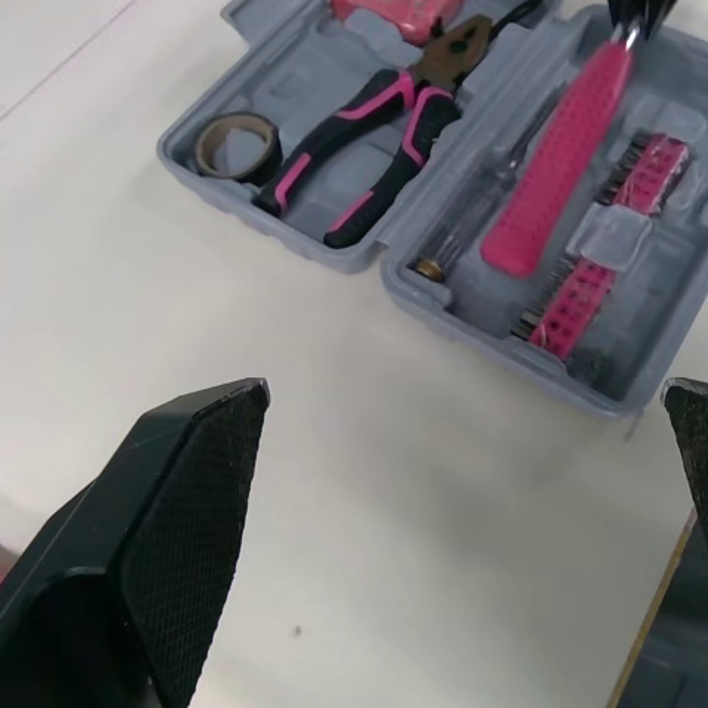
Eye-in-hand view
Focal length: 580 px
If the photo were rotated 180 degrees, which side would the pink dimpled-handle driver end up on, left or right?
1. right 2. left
2
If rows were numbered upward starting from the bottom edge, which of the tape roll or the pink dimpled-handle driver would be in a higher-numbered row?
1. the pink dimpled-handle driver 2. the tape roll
2
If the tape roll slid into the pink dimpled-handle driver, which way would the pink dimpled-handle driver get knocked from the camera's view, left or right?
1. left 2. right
2
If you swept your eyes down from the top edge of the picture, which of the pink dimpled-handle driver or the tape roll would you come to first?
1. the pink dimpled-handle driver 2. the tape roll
2
